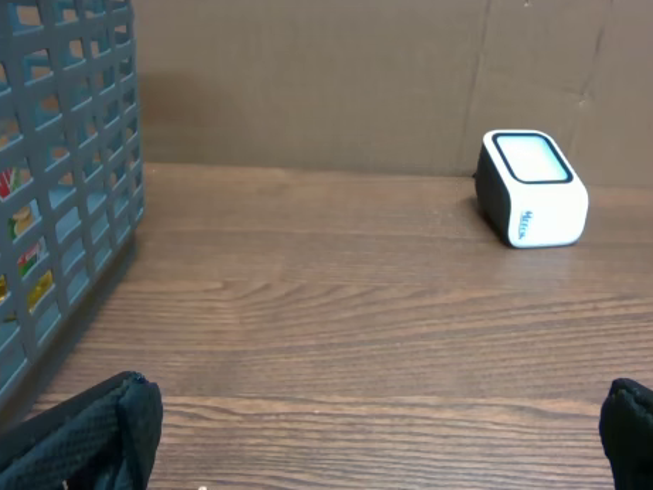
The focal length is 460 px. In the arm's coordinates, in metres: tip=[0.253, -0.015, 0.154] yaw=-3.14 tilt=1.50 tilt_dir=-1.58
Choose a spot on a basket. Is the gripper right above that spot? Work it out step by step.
Basket: at (33, 159)
Where the gripper would land: below the picture
Offset right in the picture ≈ -0.170 m
Offset up in the picture ≈ 0.149 m
Picture right, in the arm's axes = (cos(yaw), sin(yaw)) = (cos(-3.14), sin(-3.14)) = (-1.000, -0.002)
Picture up, in the arm's axes = (-sin(yaw), cos(yaw)) = (0.002, -1.000)
Move = offset right * picture right + offset up * picture up = -0.170 * (-1.000, -0.002) + 0.149 * (0.002, -1.000) = (0.170, -0.149) m
New position = tip + move = (0.253, -0.015) + (0.170, -0.149) = (0.423, -0.164) m
Distance to move = sqrt(0.170^2 + (-0.149)^2) = 0.226 m
Lined up (within 0.02 m)? 0.226 >= 0.02, so no
